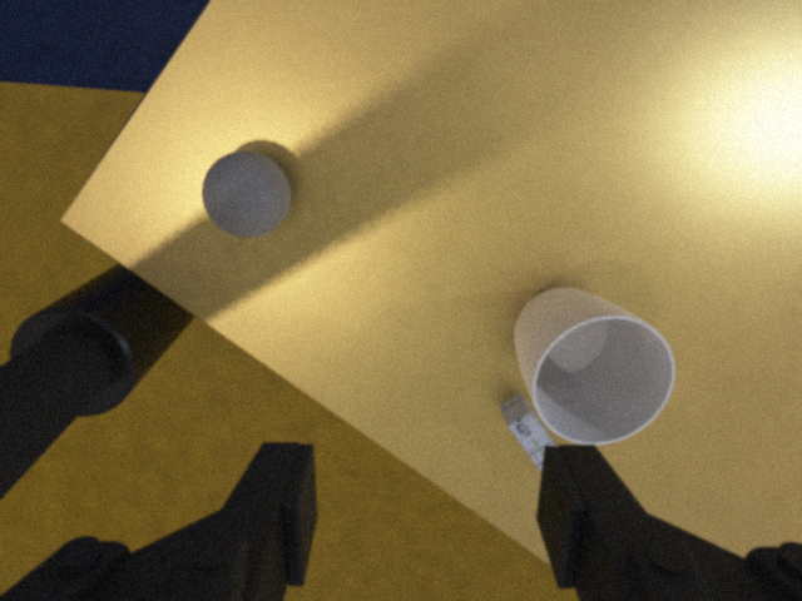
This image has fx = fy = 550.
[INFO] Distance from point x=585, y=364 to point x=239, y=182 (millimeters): 297
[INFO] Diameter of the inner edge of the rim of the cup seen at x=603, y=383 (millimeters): 89
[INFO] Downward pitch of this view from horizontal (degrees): 71
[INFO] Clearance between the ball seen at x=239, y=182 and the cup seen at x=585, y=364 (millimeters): 186
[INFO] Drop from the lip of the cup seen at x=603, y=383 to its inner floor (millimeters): 83
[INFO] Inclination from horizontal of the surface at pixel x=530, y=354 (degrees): 86
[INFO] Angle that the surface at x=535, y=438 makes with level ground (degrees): 0
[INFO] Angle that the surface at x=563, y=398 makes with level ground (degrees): 83
